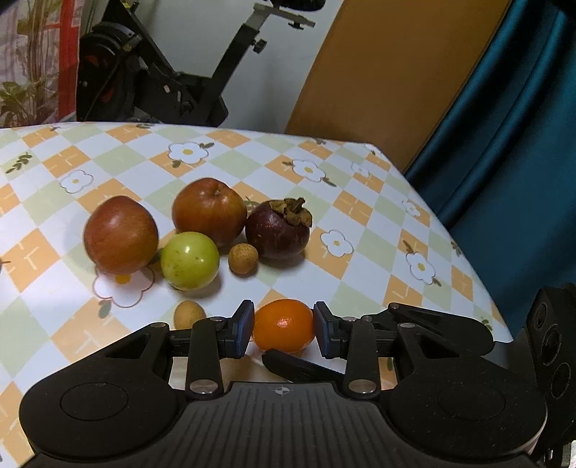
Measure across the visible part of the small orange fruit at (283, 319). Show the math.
Actual size ~ 3.0 cm
Endpoints: (281, 351), (286, 298)
Size in pixels = sqrt((286 - 281)**2 + (351 - 298)**2) = 53 px
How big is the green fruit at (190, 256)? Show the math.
Actual size ~ 4.5 cm
Endpoints: (190, 231), (190, 291)
Size in pixels = 291 - 231 = 60 px
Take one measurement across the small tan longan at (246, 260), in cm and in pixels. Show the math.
Actual size ~ 2.6 cm
Endpoints: (228, 260), (258, 260)
Size in pixels = 258 - 228 = 30 px
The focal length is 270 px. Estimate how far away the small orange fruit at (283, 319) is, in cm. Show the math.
Distance = focal length * actual size / size in pixels = 270 * 3.0 / 53 = 15.3 cm
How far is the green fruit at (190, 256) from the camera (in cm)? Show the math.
Distance = focal length * actual size / size in pixels = 270 * 4.5 / 60 = 20.2 cm
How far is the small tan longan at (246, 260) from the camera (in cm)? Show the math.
Distance = focal length * actual size / size in pixels = 270 * 2.6 / 30 = 23.4 cm
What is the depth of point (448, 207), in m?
0.543
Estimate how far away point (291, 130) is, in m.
0.579
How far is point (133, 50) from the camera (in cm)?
68.6
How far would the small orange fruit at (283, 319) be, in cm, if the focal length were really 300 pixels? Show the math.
Distance = focal length * actual size / size in pixels = 300 * 3.0 / 53 = 17.0 cm
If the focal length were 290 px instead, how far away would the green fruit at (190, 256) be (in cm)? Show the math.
Distance = focal length * actual size / size in pixels = 290 * 4.5 / 60 = 21.8 cm
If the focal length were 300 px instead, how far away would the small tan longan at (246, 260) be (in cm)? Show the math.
Distance = focal length * actual size / size in pixels = 300 * 2.6 / 30 = 26.0 cm
